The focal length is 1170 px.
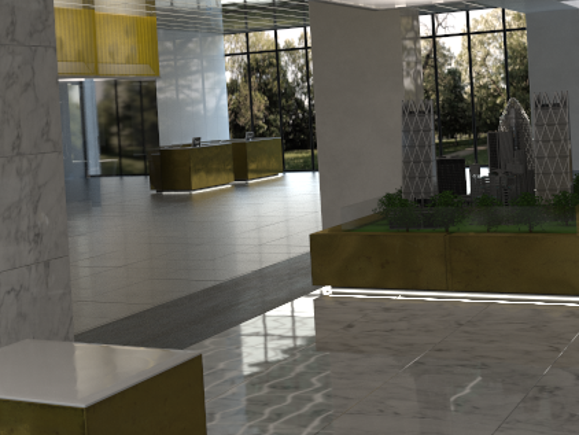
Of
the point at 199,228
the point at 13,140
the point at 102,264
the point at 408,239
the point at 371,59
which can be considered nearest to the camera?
the point at 13,140

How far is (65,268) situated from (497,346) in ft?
16.4

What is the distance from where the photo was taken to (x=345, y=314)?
52.1 feet

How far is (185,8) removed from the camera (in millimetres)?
37040

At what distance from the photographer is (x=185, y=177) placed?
40215 mm

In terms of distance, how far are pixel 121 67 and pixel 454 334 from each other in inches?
948

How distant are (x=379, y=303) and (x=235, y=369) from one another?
4463mm

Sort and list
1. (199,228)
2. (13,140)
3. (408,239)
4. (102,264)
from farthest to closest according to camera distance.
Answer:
(199,228), (102,264), (408,239), (13,140)

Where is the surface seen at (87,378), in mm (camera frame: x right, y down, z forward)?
(-1141, 942, 6865)

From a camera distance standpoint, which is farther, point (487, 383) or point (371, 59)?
point (371, 59)

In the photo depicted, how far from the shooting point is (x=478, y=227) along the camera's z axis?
683 inches

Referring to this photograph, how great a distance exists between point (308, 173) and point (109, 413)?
42.5m

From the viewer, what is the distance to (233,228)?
27471 millimetres

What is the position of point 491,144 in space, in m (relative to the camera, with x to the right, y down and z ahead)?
(3.01, -1.18, 20.42)

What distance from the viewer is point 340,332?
1466 cm

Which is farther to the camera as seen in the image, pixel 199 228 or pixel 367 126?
pixel 199 228

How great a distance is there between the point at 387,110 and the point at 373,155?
0.86 meters

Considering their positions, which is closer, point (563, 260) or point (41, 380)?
point (41, 380)

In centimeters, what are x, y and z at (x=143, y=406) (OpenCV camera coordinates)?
(-82, 109, 687)

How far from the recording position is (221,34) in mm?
50606

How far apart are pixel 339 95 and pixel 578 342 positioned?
992 cm

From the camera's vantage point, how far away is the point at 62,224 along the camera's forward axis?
11112 millimetres

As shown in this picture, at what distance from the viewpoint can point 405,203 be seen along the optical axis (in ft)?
58.9
